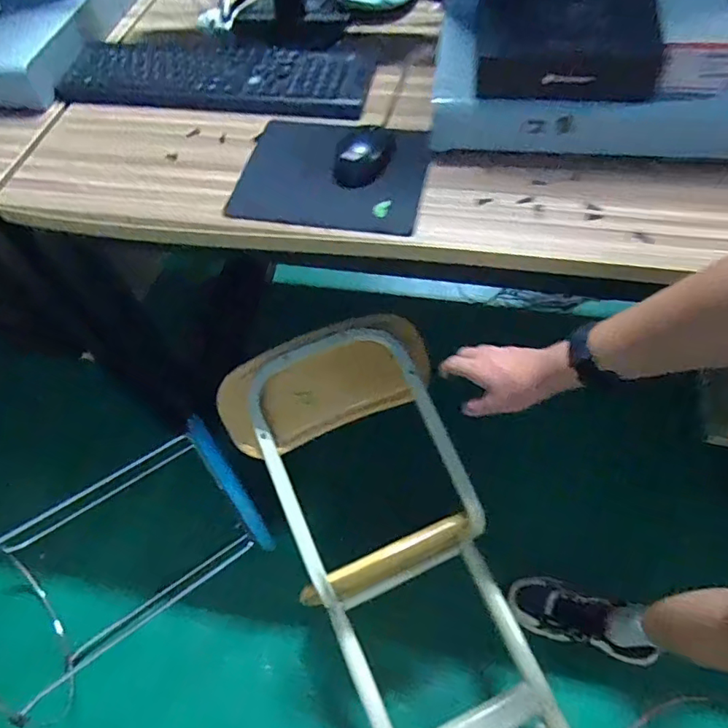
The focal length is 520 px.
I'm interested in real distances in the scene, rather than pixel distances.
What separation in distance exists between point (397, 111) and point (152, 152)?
353mm

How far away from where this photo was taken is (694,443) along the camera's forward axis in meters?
1.023

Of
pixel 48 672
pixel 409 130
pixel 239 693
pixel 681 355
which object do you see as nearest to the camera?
pixel 681 355

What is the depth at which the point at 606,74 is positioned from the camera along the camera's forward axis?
0.588 m

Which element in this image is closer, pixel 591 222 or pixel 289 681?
pixel 591 222

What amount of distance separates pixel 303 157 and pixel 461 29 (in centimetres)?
28.8

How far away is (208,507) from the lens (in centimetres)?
126.9

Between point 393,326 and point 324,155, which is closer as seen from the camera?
point 324,155

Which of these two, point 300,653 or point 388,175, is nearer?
point 388,175

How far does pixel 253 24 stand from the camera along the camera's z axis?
88.9 centimetres

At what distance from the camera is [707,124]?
24.82 inches

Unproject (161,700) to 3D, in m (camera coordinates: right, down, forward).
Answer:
(-0.400, 0.665, 1.029)

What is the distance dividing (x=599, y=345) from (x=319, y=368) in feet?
1.557

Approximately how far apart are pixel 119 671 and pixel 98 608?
0.154 m

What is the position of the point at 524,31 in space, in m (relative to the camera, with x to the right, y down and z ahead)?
(0.204, -0.423, 0.663)

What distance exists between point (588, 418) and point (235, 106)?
89.2 cm

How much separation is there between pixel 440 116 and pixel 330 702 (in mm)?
1054

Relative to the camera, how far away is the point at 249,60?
0.806 metres

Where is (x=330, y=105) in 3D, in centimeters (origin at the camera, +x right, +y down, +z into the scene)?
(-4.8, -37.0, 74.6)

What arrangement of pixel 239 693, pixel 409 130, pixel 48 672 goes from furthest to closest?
pixel 48 672
pixel 239 693
pixel 409 130

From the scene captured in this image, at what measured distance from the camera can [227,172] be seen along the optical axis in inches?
27.07

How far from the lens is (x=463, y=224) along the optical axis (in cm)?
61.3

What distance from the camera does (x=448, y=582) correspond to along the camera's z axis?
106.2 cm
